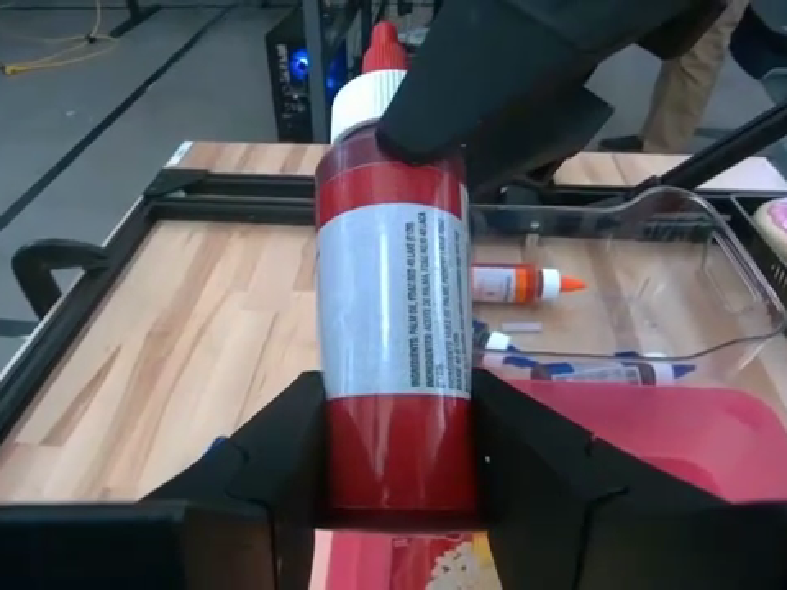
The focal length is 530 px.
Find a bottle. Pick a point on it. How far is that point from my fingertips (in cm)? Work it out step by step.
Where the fingertips would meet: at (398, 392), depth ≈ 11.0 cm
Bottle: at (395, 305), depth ≈ 9.7 cm
Ahead = object depth − fingertip depth = 9.7 − 11.0 = -1.3 cm
Right of the fingertips ≈ -0.2 cm
Down from the fingertips ≈ -1.8 cm
Distance = √(ahead² + right² + down²) = √((-1.3)² + (-0.2)² + (-1.8)²) = 2.2 cm
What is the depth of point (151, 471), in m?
0.379
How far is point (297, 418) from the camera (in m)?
0.081
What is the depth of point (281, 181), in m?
0.640
